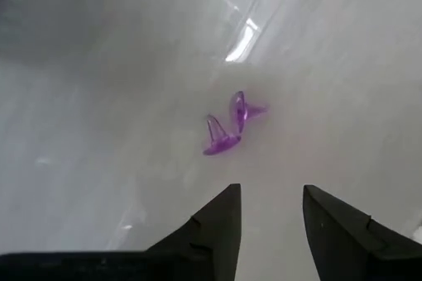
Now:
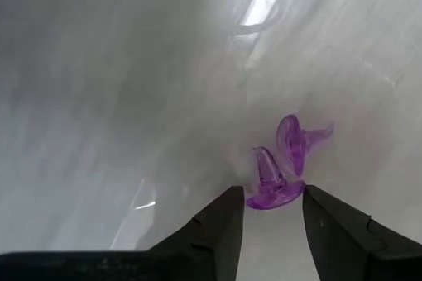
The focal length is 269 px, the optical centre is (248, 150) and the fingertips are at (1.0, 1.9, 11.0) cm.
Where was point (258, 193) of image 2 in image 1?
[210, 147]
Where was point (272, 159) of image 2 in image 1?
[218, 123]
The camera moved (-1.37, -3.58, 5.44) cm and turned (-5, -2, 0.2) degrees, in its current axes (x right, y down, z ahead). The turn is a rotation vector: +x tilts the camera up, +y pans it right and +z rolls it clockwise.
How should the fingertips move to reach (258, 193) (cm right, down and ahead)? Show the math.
Same point in image 1: (210, 147)
Lens distortion: small
Without the rotation = (210, 147) rotated by (5, 2, -0.2) degrees = (219, 124)
Disparity in y = 124 - 193 = -69 px
Pixels from centre = 124 - 150 = -26 px
Depth = (focal length * move down - pixels from centre * move ahead) / disparity = (269 * (-3.58) - (-26) * 5.44) / (-69) = (-963.02 - (-141.44)) / (-69) = -821.58 / (-69) = 11.9 cm
Right of the camera = (x - centre x) * depth / focal length = (258 - 248) * 11.9 / 269 = 0.4 cm
Down from the camera = (y - centre y) * depth / focal length = (193 - 150) * 11.9 / 269 = 1.9 cm
From the fingertips = (right, down, depth) - fingertips = (0.4, 1.9, 11.9) - (1.0, 1.9, 11.0) = (-0.6, 0.0, 0.9) cm
Is that point where the fingertips would close? maybe
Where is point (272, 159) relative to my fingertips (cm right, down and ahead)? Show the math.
Same point in image 1: (218, 123)
Lens distortion: small
Without the rotation = (218, 123) rotated by (5, 2, -0.2) degrees = (227, 99)
Disparity in y = 99 - 159 = -60 px
Pixels from centre = 99 - 150 = -51 px
Depth = (focal length * move down - pixels from centre * move ahead) / disparity = (269 * (-3.58) - (-51) * 5.44) / (-60) = (-963.02 - (-277.44)) / (-60) = -685.58 / (-60) = 11.4 cm
Right of the camera = (x - centre x) * depth / focal length = (272 - 248) * 11.4 / 269 = 1.0 cm
Down from the camera = (y - centre y) * depth / focal length = (159 - 150) * 11.4 / 269 = 0.4 cm
From the fingertips = (right, down, depth) - fingertips = (1.0, 0.4, 11.4) - (1.0, 1.9, 11.0) = (0.0, -1.5, 0.4) cm
Is that point where the fingertips would close? maybe
